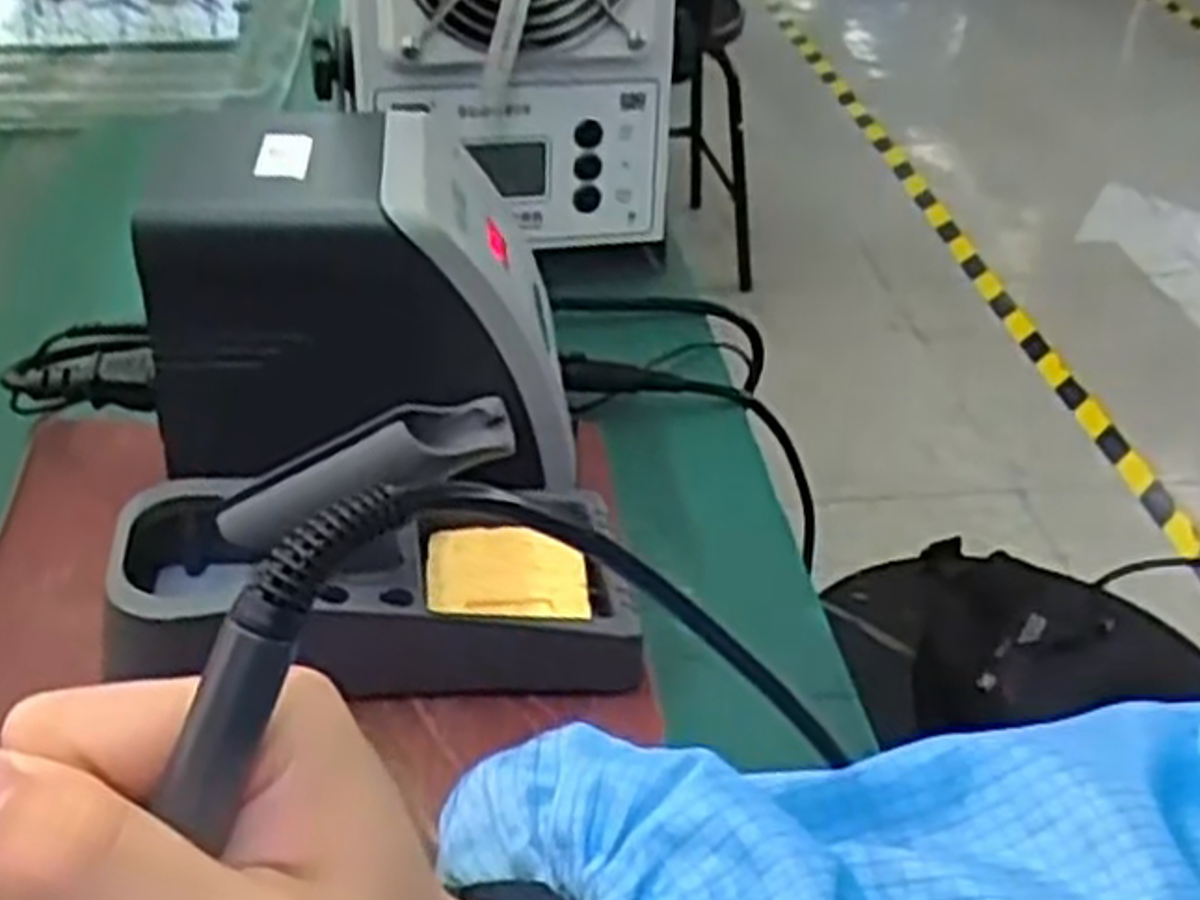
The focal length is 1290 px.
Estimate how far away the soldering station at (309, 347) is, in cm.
45.4
